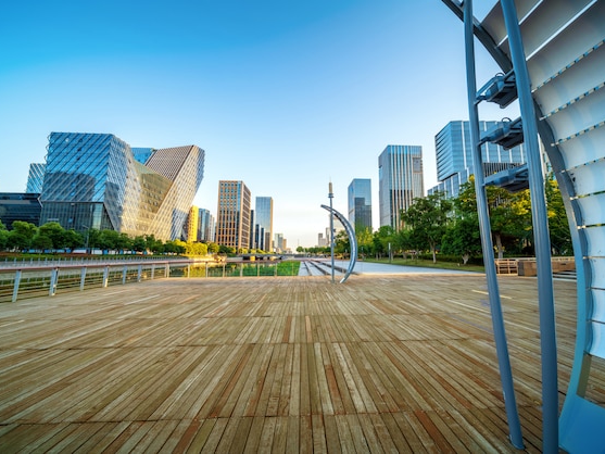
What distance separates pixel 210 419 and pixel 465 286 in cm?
1155

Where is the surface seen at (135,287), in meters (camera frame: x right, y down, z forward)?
(-6.95, 2.55, 10.43)

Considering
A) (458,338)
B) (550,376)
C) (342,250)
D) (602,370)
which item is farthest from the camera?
(342,250)

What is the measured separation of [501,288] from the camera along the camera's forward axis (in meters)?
9.83

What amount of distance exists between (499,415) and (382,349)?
161cm

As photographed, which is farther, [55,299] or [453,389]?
[55,299]

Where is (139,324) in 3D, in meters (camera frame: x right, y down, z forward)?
(-3.24, 1.96, 4.99)

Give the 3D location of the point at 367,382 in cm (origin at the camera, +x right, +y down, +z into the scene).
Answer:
(74, 174, 260)

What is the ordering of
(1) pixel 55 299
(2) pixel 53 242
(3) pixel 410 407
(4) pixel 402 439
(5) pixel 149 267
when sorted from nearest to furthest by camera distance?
1. (4) pixel 402 439
2. (3) pixel 410 407
3. (1) pixel 55 299
4. (5) pixel 149 267
5. (2) pixel 53 242

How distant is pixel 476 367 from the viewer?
290cm

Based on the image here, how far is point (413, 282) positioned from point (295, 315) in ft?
27.0

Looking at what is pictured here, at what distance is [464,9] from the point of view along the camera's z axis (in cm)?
212

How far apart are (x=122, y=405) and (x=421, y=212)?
34.0 meters

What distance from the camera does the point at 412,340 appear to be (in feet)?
12.7

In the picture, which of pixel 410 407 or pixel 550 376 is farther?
pixel 410 407

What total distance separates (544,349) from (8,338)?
7105mm

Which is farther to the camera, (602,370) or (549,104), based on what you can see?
(602,370)

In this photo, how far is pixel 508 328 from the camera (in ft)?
14.6

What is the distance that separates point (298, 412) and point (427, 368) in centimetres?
177

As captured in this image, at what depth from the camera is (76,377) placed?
2.91 meters

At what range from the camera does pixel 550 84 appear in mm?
1924

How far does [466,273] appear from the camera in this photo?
56.1 ft

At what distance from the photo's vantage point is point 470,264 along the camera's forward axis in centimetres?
2622
